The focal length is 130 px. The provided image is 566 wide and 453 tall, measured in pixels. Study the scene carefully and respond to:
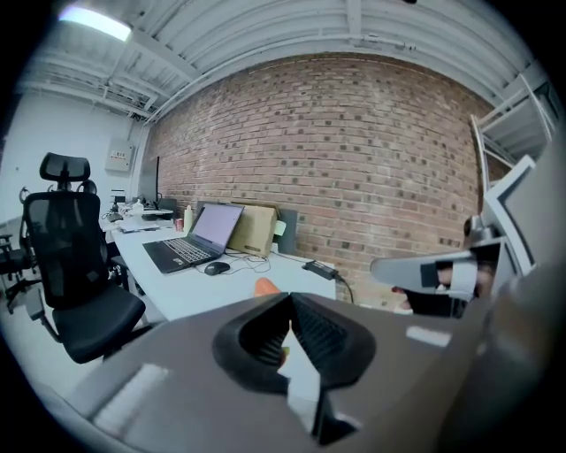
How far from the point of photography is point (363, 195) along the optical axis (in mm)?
687

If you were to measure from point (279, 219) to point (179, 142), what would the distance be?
1588mm

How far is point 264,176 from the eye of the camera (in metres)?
0.864

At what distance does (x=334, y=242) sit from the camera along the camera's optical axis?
0.756 meters

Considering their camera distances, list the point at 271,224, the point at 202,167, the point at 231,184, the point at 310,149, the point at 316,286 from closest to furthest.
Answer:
1. the point at 316,286
2. the point at 271,224
3. the point at 310,149
4. the point at 231,184
5. the point at 202,167

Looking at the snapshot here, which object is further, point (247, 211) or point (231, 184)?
point (231, 184)

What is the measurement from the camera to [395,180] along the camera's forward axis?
61.8cm

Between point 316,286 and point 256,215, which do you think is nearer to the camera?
point 316,286

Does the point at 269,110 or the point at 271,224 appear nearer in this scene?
the point at 271,224

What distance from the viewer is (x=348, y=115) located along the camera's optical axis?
0.658 meters

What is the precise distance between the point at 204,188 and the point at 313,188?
0.926 meters

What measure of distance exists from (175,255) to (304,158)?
0.848m

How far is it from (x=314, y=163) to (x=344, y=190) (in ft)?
0.807

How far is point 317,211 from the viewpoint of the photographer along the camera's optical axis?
2.541ft

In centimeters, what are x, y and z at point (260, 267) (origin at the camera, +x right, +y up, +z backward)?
(-9.9, -16.7, -52.5)

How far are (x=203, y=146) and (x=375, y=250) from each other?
1.609 metres

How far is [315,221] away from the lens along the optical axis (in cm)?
78.4

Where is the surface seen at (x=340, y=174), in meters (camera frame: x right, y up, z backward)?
(0.328, 0.304, -0.717)

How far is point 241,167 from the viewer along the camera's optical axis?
916mm

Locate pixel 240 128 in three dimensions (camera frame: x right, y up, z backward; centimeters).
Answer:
(-34.9, 78.4, -89.8)

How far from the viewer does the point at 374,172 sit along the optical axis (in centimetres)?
65.4

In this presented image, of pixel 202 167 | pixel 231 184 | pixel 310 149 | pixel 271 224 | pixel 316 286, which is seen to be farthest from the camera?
pixel 202 167

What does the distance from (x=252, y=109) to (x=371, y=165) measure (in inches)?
38.81
